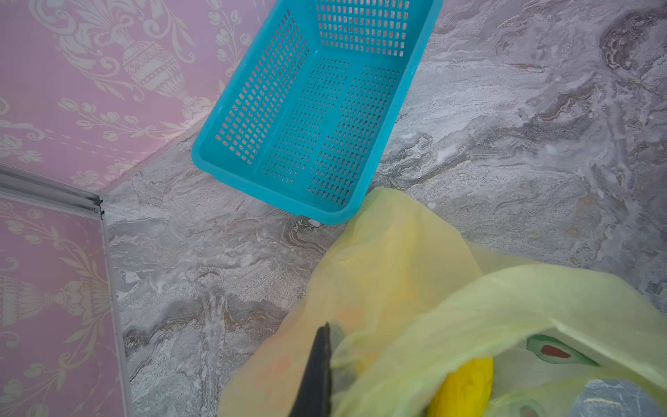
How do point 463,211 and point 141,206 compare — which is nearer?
point 463,211

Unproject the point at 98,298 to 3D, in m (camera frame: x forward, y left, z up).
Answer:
(0.465, 0.462, -0.175)

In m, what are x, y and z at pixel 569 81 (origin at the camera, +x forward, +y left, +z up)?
(0.350, -0.357, 0.172)

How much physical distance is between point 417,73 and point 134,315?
63.3 centimetres

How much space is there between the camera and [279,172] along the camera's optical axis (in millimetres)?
419

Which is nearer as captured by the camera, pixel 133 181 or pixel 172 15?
pixel 172 15

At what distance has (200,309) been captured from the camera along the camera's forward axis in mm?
380

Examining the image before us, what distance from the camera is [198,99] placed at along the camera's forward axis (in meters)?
0.496

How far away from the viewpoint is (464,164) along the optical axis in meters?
0.349

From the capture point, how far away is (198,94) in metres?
0.488

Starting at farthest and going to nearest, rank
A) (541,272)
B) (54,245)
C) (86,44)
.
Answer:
(54,245)
(86,44)
(541,272)

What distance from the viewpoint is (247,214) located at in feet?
1.351

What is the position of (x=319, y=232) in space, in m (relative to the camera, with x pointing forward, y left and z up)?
(0.371, 0.018, -0.042)

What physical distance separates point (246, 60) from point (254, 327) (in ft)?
1.266

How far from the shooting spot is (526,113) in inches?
13.80

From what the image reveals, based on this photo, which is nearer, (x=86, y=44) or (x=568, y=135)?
(x=568, y=135)

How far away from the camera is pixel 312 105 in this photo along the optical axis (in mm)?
445

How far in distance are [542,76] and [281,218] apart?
46.1cm

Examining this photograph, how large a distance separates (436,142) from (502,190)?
0.363 feet

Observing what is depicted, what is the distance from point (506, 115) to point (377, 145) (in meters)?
0.238

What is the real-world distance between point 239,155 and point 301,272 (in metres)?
0.211

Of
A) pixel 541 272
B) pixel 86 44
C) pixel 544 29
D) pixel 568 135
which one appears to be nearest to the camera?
pixel 541 272

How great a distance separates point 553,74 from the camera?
0.359m
